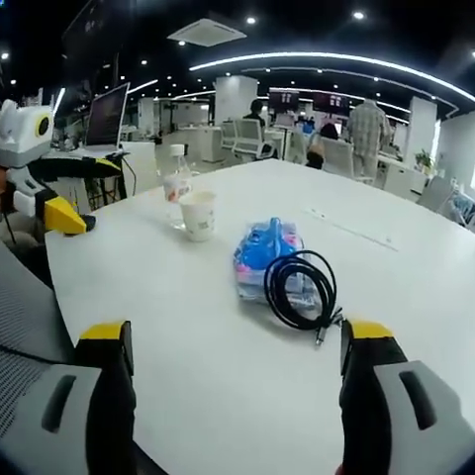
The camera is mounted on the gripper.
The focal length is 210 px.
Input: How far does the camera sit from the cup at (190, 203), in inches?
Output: roughly 15.8 in
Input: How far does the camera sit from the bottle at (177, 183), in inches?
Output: roughly 15.6 in
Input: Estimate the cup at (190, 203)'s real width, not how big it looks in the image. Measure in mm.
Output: roughly 56 mm
